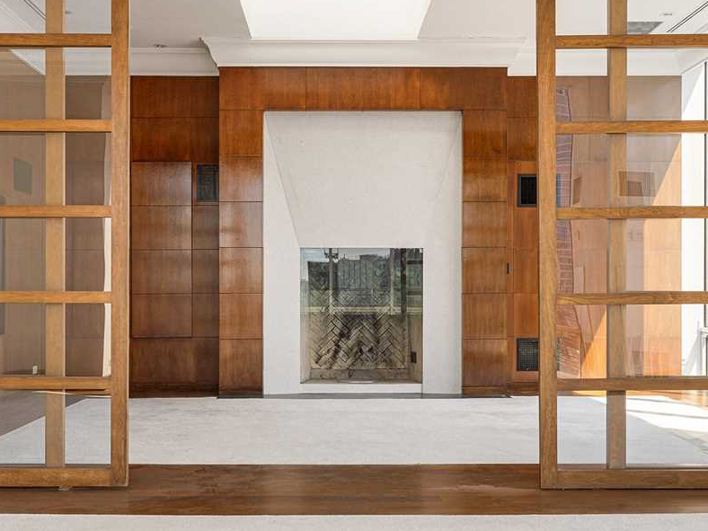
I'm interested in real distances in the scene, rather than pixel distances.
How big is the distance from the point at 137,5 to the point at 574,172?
4018 mm

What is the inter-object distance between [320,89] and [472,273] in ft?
7.37

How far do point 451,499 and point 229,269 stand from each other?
4205 millimetres

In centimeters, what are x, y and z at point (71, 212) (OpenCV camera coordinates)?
(-139, -26, 381)

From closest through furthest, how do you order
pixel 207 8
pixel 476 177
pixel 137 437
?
pixel 137 437 → pixel 207 8 → pixel 476 177

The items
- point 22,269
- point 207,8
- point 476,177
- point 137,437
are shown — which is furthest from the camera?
point 476,177

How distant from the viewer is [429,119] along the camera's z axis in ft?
24.6

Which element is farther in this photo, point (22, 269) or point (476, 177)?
point (476, 177)

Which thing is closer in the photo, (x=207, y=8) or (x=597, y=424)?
(x=597, y=424)

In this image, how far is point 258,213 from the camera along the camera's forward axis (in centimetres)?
739

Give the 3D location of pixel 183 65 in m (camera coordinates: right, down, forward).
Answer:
(-1.67, -1.95, 7.66)

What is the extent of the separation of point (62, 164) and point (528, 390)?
205 inches

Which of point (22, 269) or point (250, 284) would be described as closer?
point (22, 269)

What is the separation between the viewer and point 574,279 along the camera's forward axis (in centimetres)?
389

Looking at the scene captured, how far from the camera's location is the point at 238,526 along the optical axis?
10.4 feet

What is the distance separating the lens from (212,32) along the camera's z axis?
696cm

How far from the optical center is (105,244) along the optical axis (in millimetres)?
3874

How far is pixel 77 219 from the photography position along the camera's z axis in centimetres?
385

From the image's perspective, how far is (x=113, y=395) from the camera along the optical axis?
151 inches

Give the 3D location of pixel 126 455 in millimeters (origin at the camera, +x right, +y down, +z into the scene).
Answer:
(-1148, 955, 3855)

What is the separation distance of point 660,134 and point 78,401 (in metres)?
3.18

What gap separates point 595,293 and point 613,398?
53 centimetres

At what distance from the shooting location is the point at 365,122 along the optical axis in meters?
7.49
